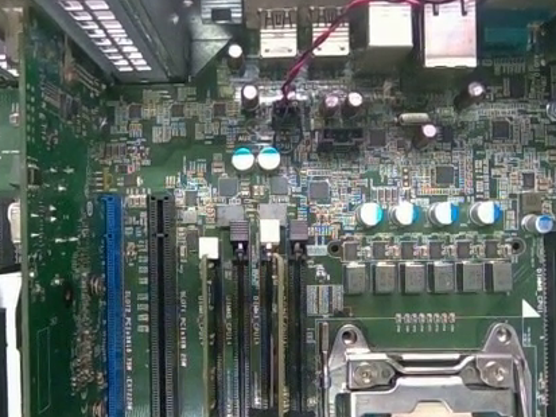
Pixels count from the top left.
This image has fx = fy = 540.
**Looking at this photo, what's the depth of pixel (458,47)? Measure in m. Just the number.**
0.173

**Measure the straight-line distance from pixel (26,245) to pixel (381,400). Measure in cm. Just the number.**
13.1

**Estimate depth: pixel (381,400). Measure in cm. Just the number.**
18.9

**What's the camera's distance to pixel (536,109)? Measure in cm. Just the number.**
20.3

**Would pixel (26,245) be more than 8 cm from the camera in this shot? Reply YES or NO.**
YES

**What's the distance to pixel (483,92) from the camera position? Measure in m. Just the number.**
0.192

